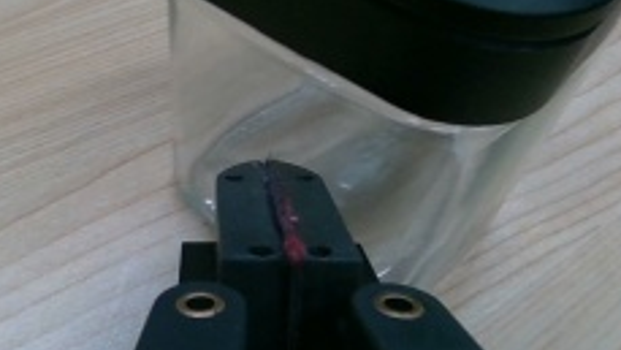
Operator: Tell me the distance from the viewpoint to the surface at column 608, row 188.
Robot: 184 millimetres.
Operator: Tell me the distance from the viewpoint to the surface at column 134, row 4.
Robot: 209 millimetres.
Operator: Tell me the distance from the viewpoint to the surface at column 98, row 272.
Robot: 137 millimetres.
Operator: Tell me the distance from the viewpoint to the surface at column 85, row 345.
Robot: 125 millimetres.
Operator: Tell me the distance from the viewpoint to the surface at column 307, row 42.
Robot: 93 millimetres.
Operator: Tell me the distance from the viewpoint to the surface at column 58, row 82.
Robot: 176 millimetres.
